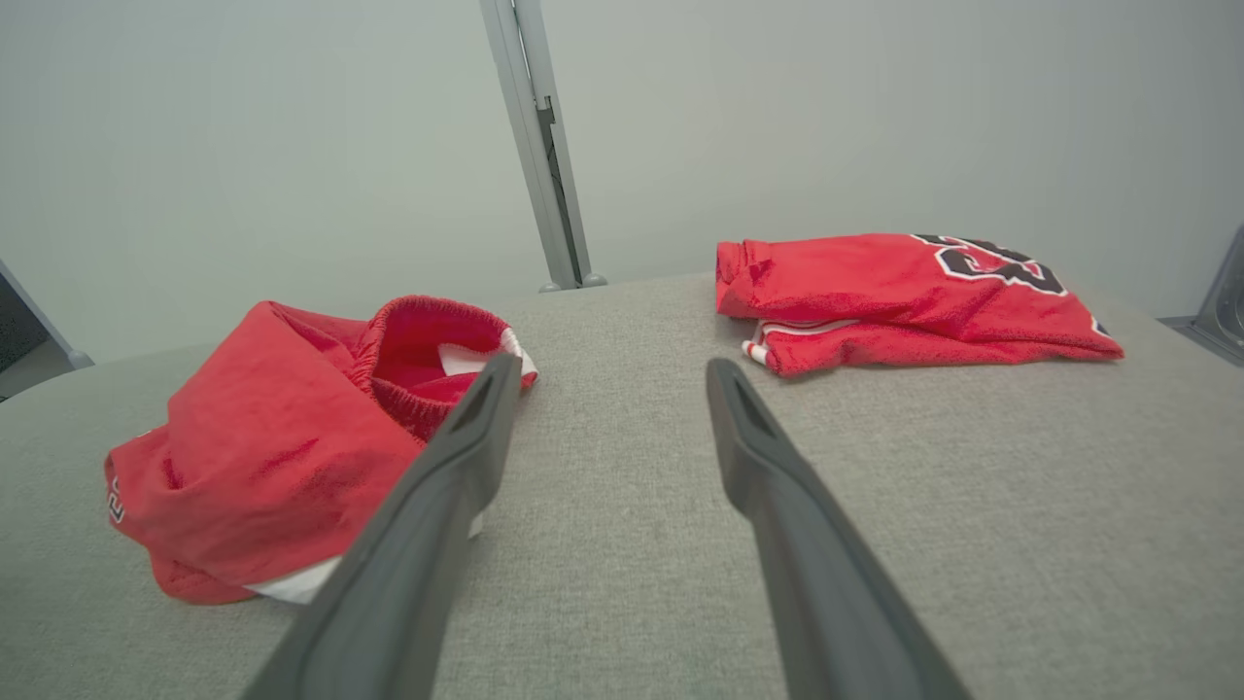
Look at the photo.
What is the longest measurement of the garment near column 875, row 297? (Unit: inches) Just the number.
8.3
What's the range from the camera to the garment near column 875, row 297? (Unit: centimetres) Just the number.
27.4
